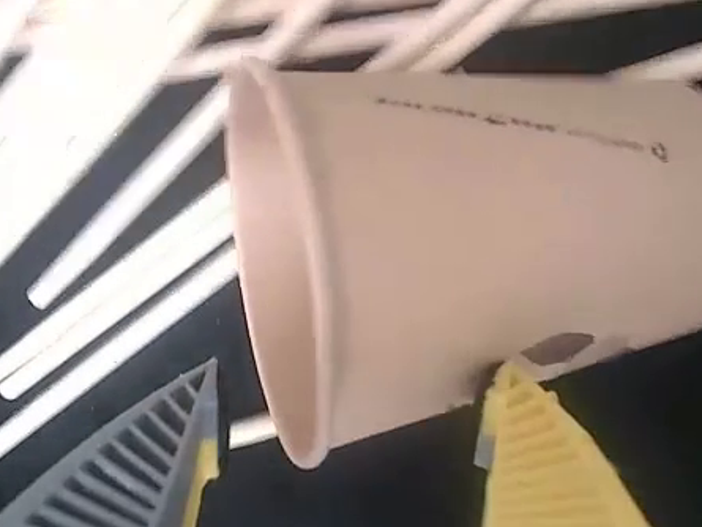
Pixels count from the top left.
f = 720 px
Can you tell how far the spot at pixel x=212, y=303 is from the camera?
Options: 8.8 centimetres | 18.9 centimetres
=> 18.9 centimetres
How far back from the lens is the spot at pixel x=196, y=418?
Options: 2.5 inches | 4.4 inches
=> 4.4 inches
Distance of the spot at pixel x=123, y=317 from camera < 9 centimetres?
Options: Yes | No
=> No
